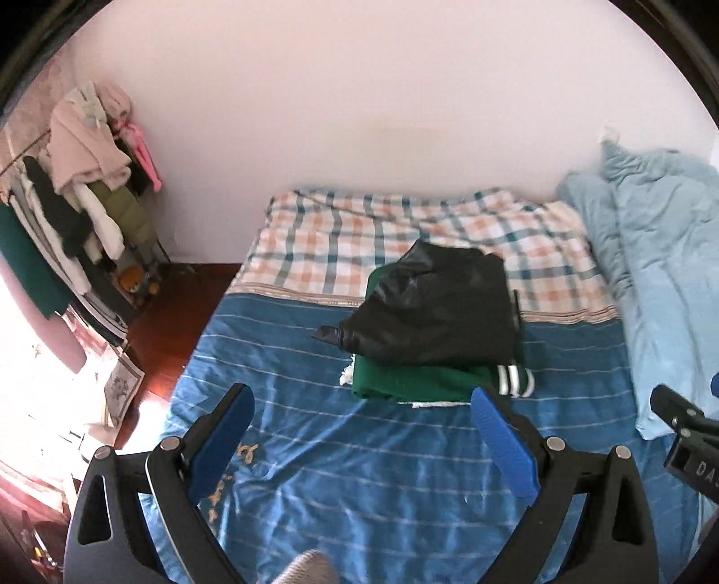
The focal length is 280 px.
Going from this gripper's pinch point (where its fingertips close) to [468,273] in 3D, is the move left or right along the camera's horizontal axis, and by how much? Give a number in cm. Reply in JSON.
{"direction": "right", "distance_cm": 17.0}

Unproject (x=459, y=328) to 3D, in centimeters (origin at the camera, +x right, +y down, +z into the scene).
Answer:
(14.1, 3.2, 37.5)

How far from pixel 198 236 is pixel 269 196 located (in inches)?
21.06

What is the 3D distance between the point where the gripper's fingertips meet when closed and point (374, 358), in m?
0.260

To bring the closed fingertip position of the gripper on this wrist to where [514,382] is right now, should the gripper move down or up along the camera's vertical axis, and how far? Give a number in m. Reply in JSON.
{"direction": "down", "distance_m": 0.080}

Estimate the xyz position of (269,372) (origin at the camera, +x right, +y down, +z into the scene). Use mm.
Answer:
(-183, 134, 522)

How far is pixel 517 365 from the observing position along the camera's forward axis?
363 millimetres

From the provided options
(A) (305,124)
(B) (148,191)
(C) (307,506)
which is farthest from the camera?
(B) (148,191)

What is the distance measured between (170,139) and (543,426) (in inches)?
59.52

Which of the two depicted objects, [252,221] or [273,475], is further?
[252,221]

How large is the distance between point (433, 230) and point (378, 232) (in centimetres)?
15.6

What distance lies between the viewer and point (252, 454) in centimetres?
41.5

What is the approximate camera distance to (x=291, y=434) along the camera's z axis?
1.445 ft

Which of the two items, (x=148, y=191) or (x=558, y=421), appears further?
(x=148, y=191)

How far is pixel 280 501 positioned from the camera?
359mm

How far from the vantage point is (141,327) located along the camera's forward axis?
121.4 centimetres

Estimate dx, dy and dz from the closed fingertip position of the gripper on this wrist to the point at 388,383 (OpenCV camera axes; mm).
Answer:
(41, 82, 271)

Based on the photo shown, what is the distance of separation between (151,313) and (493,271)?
1691 mm

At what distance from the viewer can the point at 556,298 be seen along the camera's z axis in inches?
21.29

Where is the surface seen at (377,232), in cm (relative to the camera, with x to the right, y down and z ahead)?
(4.7, -20.9, 75.7)

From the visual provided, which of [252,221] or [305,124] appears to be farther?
[252,221]

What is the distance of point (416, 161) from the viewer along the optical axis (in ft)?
2.543

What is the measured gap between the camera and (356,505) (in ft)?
1.150

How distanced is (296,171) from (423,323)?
775 millimetres

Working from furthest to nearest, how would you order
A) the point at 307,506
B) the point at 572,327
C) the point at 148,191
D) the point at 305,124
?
the point at 148,191 > the point at 305,124 > the point at 572,327 > the point at 307,506

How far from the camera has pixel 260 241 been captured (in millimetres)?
784

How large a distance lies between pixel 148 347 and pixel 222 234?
73.2 centimetres
